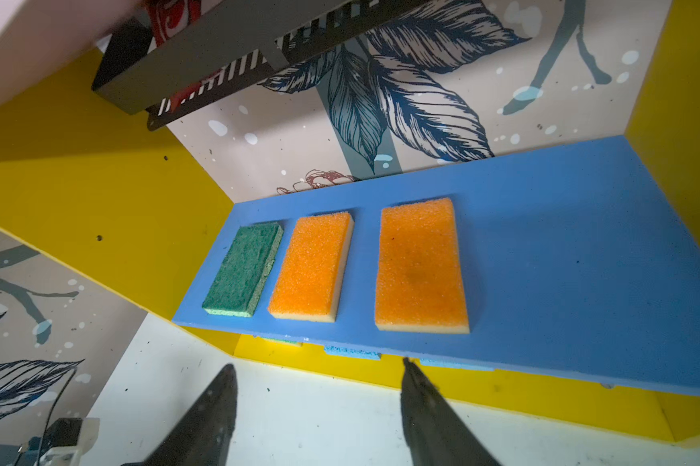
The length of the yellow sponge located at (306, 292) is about 11.4cm.
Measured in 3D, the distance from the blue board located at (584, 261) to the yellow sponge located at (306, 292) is 22.1cm.
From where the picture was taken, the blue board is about 19.8cm away.
